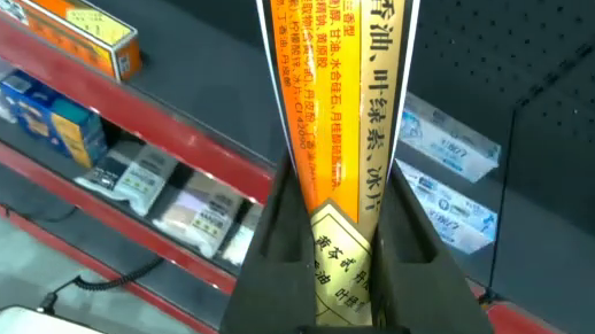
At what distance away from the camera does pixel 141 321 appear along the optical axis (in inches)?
43.97

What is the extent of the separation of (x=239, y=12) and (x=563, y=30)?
1.311 feet

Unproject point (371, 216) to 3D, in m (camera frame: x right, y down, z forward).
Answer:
(0.016, 0.011, 0.080)

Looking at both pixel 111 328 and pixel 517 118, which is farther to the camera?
pixel 111 328

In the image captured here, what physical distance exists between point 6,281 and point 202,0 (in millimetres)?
1079

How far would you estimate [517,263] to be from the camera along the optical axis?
41.4 centimetres

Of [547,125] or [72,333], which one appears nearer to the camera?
[547,125]

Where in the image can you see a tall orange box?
(338, 60)

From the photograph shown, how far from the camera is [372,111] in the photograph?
0.071 m

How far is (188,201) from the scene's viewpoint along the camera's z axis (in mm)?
719

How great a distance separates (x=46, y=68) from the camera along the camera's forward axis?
0.384 m

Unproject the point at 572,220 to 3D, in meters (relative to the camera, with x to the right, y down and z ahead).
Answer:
(0.347, 0.068, 0.466)

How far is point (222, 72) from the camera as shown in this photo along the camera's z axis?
16.83 inches

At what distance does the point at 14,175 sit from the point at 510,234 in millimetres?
1135

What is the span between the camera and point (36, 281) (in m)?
1.090

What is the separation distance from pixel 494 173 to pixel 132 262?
991 mm

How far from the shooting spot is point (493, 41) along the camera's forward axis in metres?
0.491

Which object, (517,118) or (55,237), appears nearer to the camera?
(517,118)
